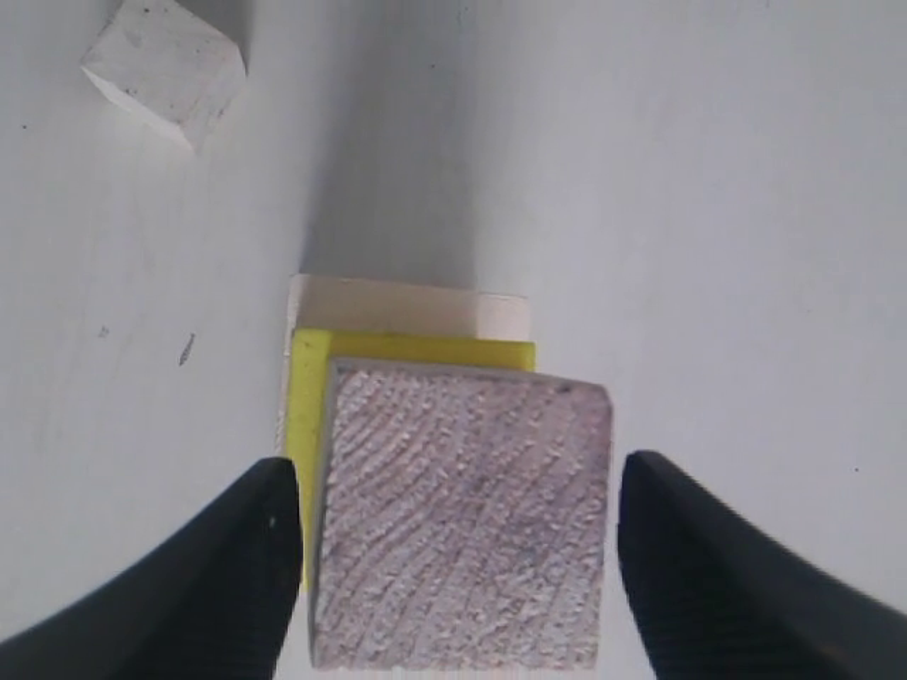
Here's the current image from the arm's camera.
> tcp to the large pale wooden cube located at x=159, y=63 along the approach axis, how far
About 6.8 inches, forward only.
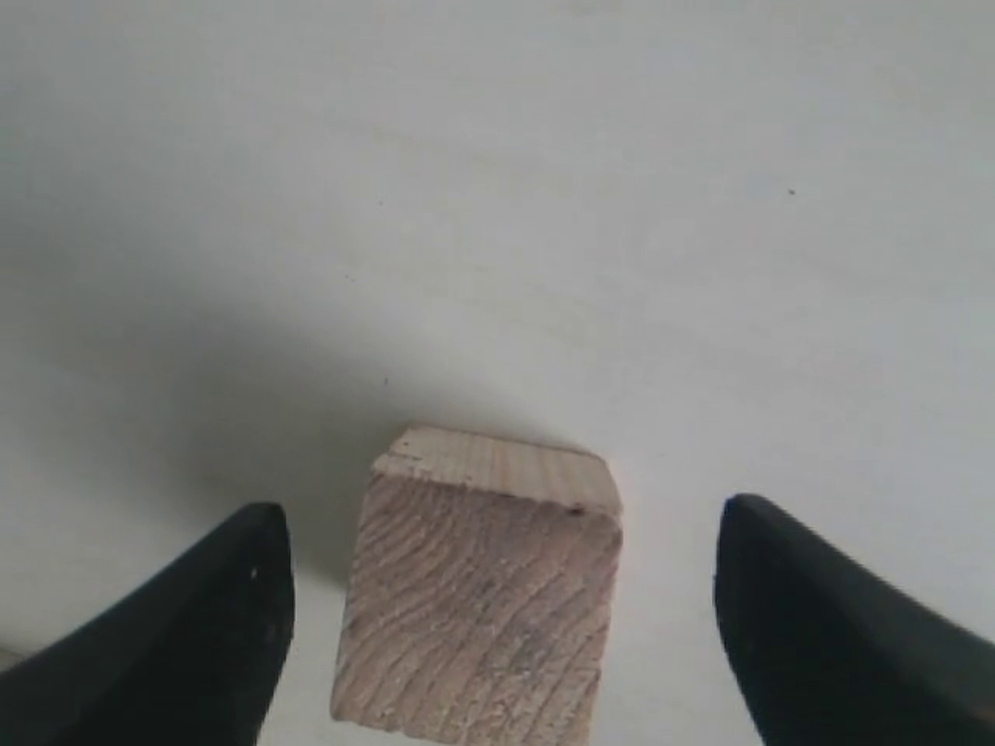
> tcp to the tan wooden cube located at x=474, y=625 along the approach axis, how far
About 0.8 inches, forward only.
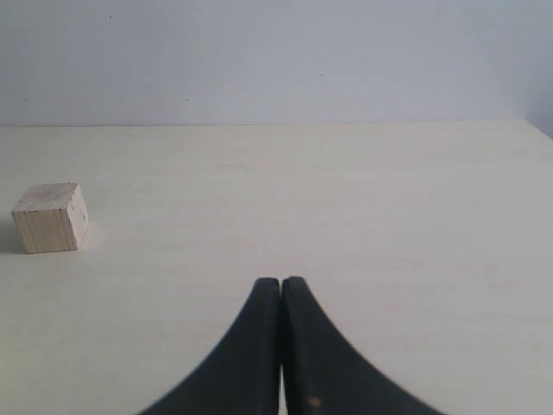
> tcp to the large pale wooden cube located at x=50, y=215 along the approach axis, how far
About 10.6 inches, forward only.
